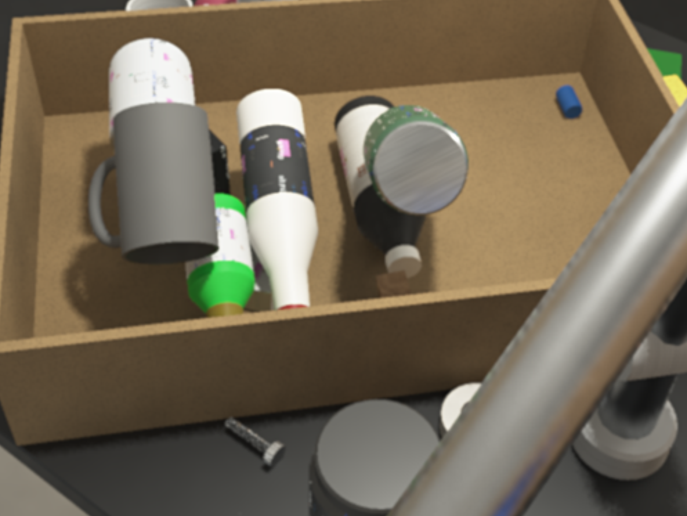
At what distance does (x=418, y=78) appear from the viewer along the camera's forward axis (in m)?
1.13

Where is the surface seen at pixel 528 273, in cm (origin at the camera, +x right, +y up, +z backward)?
(17.1, -1.4, -96.6)

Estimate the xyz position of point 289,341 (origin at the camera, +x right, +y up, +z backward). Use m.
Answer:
(-0.040, -0.062, -0.798)

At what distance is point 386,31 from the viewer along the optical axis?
3.544ft

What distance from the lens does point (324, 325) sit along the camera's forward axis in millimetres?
791

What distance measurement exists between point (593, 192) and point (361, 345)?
0.35 metres

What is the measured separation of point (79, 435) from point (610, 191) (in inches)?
21.77

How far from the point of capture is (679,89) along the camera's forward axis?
1.12m

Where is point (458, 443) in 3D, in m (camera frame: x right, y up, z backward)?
(0.048, -0.078, -0.444)

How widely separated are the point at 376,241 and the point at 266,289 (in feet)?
0.36

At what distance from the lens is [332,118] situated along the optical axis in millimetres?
1103

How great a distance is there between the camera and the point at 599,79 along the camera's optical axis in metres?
1.11

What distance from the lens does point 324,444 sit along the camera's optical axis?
0.67 m

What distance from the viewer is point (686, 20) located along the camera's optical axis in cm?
196.4

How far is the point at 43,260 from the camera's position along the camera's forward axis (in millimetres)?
964
